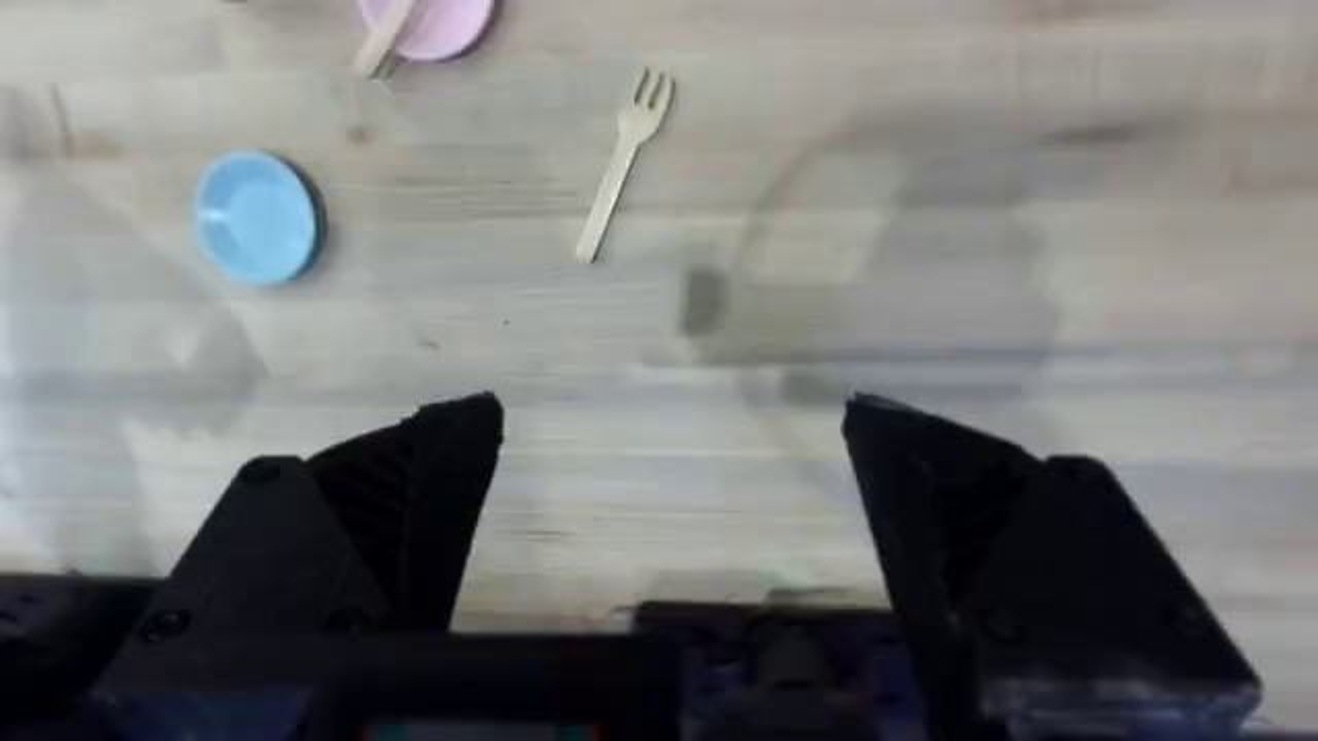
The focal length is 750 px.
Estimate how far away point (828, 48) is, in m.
0.396
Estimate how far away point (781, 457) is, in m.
0.446
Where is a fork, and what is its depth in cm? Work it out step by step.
Location: (643, 112)
Edges: (576, 246), (661, 74)
Size in pixels = √((661 − 576)² + (246 − 74)²) = 192 px
True size ≈ 10.5 cm
Distance = focal length × true size ÷ size in pixels = 750 × 10.5 ÷ 192 = 41.0 cm
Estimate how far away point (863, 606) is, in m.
0.457
